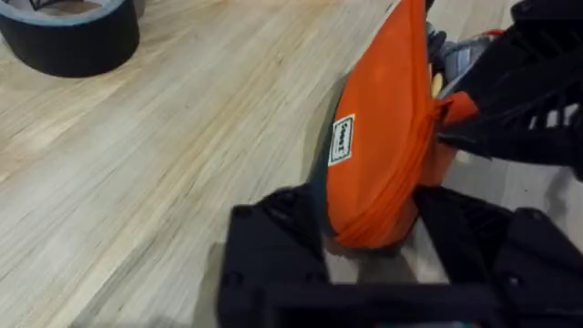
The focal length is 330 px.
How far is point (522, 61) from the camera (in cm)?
15.7
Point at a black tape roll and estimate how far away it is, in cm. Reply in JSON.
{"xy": [77, 46], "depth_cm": 22.8}
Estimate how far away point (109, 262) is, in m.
0.20
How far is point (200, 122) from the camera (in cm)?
26.0
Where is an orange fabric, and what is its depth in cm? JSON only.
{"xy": [397, 158], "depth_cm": 18.6}
